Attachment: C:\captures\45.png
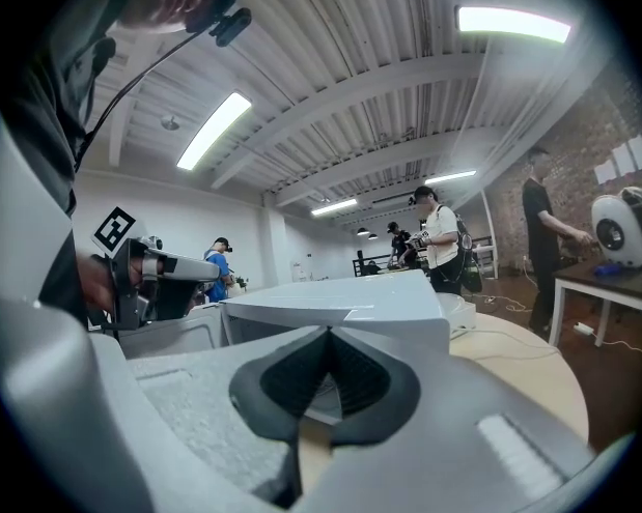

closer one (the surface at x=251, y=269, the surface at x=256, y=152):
the surface at x=256, y=152
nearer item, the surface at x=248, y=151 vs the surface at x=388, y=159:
the surface at x=248, y=151
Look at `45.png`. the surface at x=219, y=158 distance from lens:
2.05 metres
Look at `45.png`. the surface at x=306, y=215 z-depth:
4.85 metres
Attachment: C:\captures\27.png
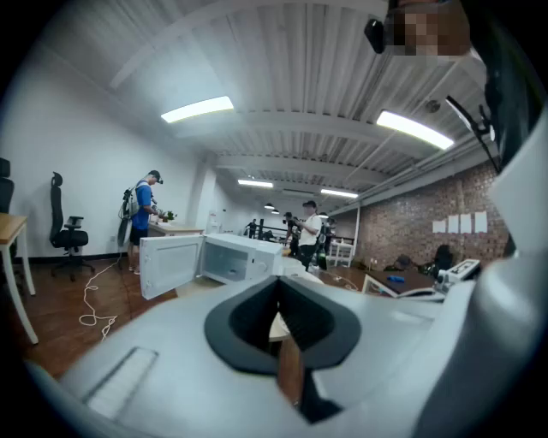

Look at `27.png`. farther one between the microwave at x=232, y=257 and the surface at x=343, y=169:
the surface at x=343, y=169
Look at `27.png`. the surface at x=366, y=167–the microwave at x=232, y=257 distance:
3.85 metres
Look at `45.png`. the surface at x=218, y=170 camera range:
2.19 metres
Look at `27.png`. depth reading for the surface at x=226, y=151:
3.36 metres
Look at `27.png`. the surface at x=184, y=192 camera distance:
2.96 metres
